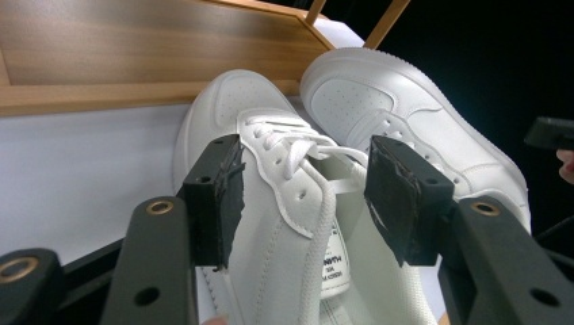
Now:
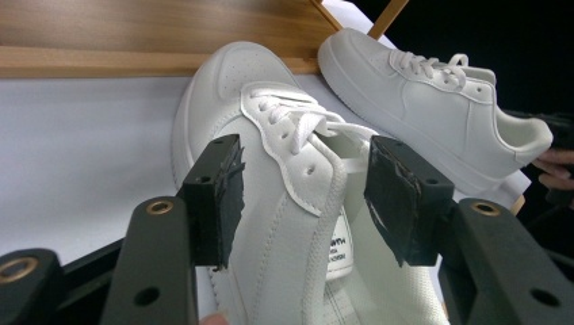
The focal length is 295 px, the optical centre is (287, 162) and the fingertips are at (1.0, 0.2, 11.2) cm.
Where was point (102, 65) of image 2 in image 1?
[105, 98]
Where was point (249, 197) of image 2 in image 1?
[247, 220]
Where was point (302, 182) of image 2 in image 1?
[294, 206]
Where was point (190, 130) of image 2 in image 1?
[190, 157]
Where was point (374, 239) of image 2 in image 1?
[371, 248]
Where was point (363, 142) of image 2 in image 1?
[353, 164]
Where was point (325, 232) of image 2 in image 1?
[317, 253]
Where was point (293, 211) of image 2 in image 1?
[287, 234]
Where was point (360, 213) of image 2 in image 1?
[358, 223]
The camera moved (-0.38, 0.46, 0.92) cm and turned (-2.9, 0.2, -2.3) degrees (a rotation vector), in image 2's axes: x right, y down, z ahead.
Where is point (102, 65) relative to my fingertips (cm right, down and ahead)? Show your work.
Match in image 1: (105, 98)
Lens distortion: small
With the camera's turn undone = (105, 98) rotated by (2.9, -0.2, 2.3) degrees = (104, 75)
Shift in y = 75 - 65 = 10 px
Pixels from centre = 75 - 162 = -87 px
Depth = (focal length * move down - pixels from centre * move ahead) / shift = (295 * 0.46 - (-87) * 0.92) / 10 = (135.7 - (-80.04)) / 10 = 215.74 / 10 = 21.6 cm
Right of the camera: about -13.7 cm
Down from the camera: about -7.2 cm
From the fingertips = (right, down, depth) - fingertips = (-13.7, -7.2, 21.6) - (1.0, 0.2, 11.2) = (-14.7, -7.4, 10.4) cm
Between the fingers? no
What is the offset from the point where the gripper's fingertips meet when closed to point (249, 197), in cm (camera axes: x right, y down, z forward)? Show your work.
Match in image 1: (247, 220)
Lens distortion: small
With the camera's turn undone = (247, 220) rotated by (2.9, -0.2, 2.3) degrees = (244, 203)
Shift in y = 203 - 197 = 6 px, too small to triangulate
Estimated depth: about 14.0 cm
Right of the camera = (x - centre x) * depth / focal length = (249 - 287) * 14.0 / 295 = -1.8 cm
Down from the camera = (y - centre y) * depth / focal length = (197 - 162) * 14.0 / 295 = 1.7 cm
From the fingertips = (right, down, depth) - fingertips = (-1.8, 1.7, 14.0) - (1.0, 0.2, 11.2) = (-2.8, 1.5, 2.8) cm
Between the fingers? no
